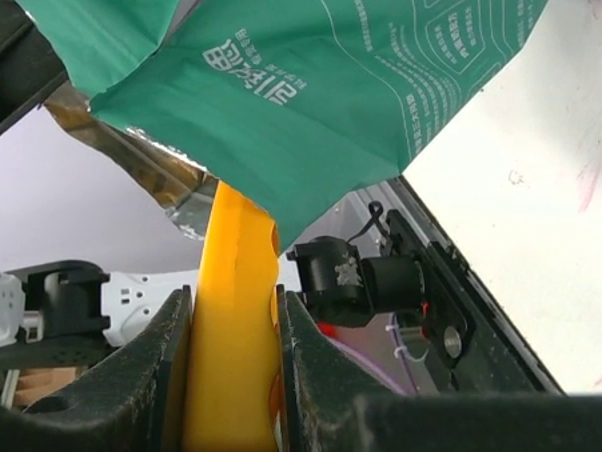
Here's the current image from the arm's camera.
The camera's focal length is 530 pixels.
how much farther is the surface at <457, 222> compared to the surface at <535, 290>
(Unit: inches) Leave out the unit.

4

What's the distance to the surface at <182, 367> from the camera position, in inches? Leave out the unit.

4

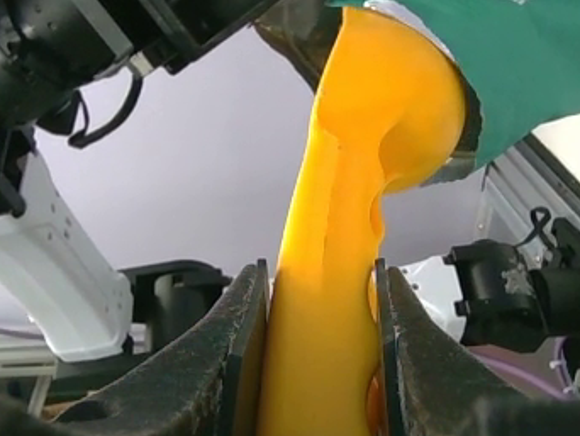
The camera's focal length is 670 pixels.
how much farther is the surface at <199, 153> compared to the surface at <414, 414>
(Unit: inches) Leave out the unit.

28

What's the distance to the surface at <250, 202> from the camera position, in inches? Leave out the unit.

33

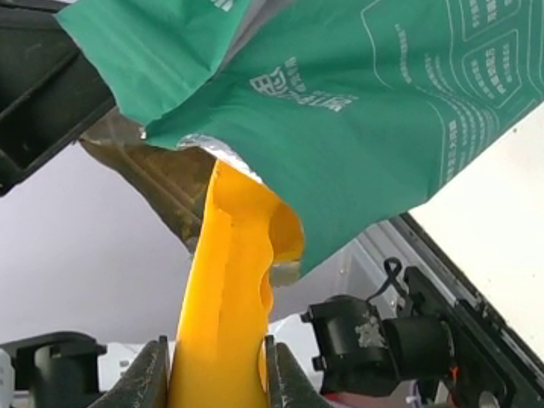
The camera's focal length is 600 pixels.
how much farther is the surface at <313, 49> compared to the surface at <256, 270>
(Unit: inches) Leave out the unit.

3

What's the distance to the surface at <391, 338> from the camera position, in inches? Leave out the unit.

22

